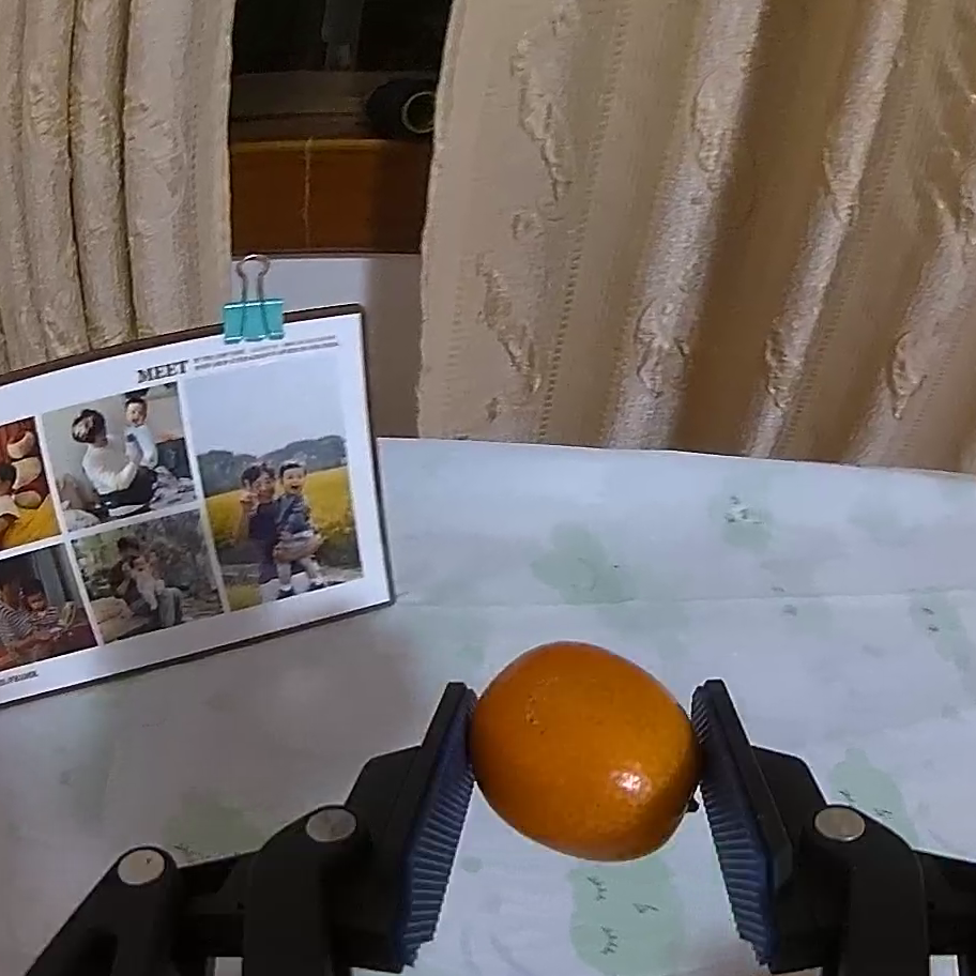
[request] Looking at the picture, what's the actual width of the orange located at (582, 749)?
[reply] 3.9 cm
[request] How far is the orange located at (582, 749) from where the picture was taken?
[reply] 9.9 cm
